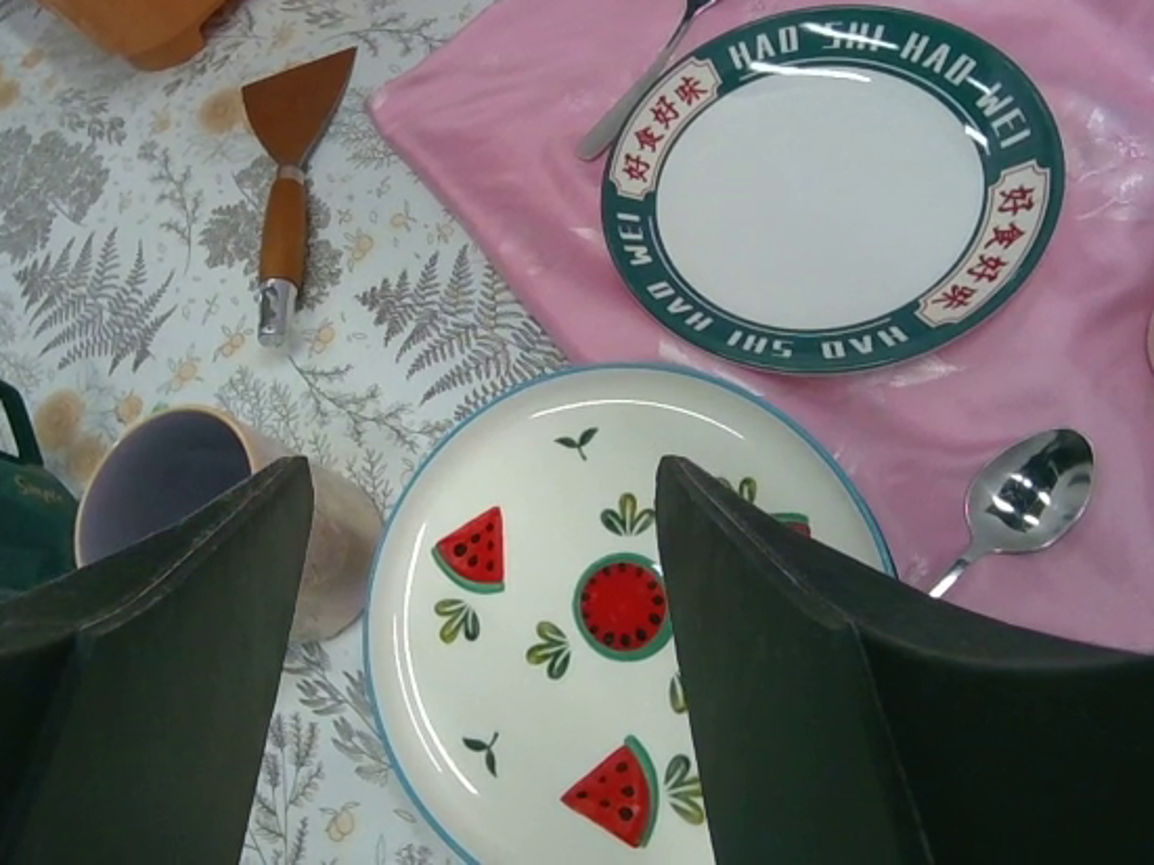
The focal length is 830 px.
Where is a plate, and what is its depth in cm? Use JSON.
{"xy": [834, 185], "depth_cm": 39.1}
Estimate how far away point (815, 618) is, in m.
0.08
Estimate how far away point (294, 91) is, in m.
0.55
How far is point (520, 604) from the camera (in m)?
0.34
